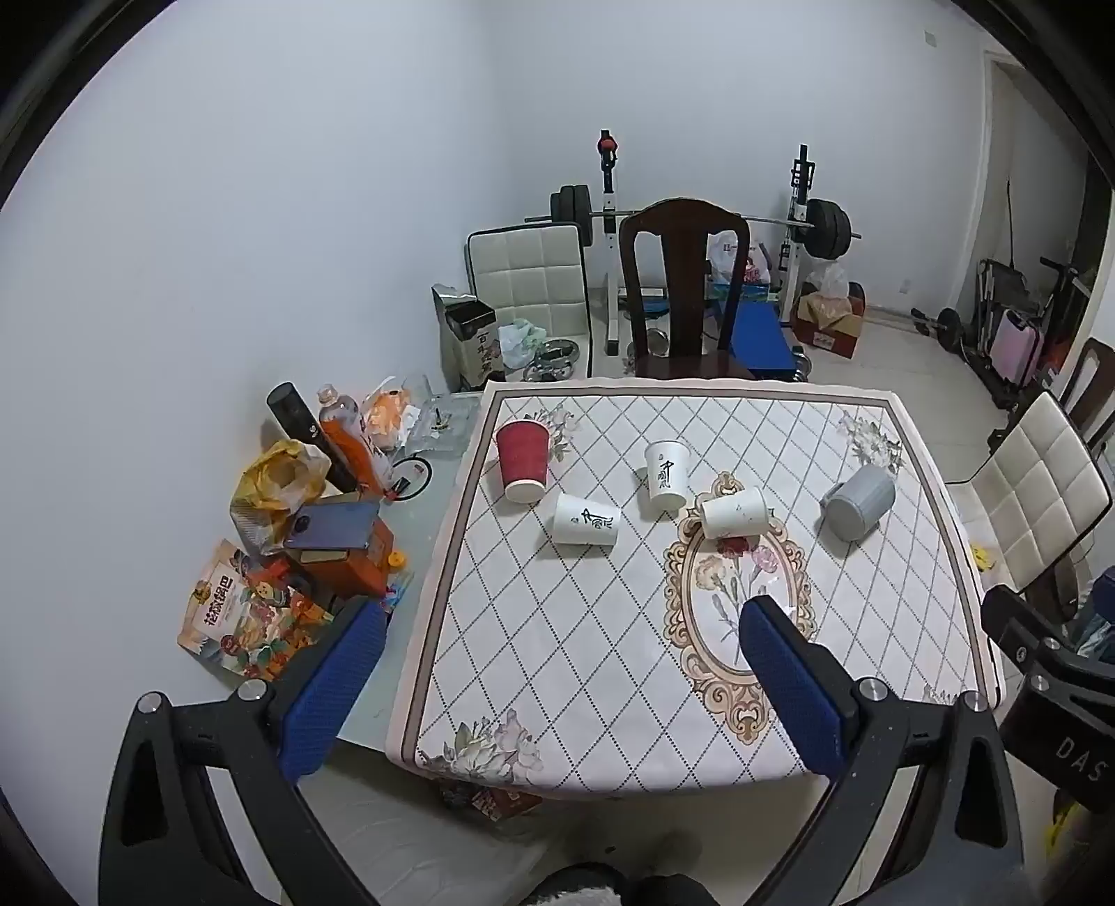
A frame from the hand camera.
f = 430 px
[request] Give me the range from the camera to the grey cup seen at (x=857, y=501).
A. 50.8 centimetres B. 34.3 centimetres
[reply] A.
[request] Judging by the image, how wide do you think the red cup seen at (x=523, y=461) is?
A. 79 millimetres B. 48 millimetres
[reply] A.
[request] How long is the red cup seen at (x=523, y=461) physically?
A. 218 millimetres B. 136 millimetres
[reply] B.
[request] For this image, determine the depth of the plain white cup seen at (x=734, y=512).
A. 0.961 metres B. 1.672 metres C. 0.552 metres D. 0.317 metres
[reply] C.
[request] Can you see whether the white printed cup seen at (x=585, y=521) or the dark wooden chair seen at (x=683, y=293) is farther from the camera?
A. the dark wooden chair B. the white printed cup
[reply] A.
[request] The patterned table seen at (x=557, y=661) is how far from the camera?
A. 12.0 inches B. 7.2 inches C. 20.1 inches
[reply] C.
